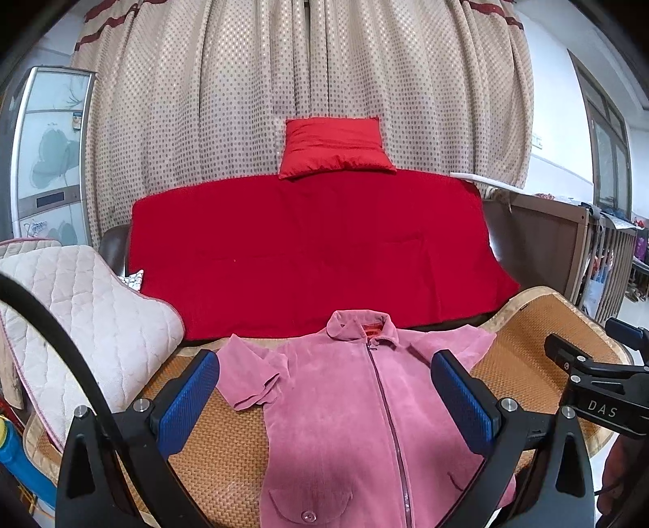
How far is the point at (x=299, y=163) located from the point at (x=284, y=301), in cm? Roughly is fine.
The point at (x=284, y=301) lies at a distance from the point at (x=299, y=163) of about 45 centimetres.
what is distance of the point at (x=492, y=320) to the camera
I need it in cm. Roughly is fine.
The point at (x=492, y=320) lies at roughly 69 centimetres from the camera.
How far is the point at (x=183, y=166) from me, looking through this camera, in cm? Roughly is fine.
The camera is separated from the point at (x=183, y=166) by 84 centimetres.
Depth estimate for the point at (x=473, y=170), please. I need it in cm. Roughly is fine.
The point at (x=473, y=170) is at a depth of 98 centimetres.
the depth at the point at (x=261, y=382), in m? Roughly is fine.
Relative to the camera, the point at (x=261, y=382) sits at a depth of 0.44 metres.
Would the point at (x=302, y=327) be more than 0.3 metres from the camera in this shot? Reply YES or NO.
YES
